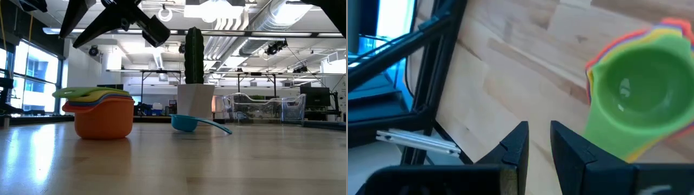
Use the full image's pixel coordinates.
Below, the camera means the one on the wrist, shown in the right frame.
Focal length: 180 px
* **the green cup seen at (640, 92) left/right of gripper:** right
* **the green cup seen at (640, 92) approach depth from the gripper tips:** 4.2 centimetres
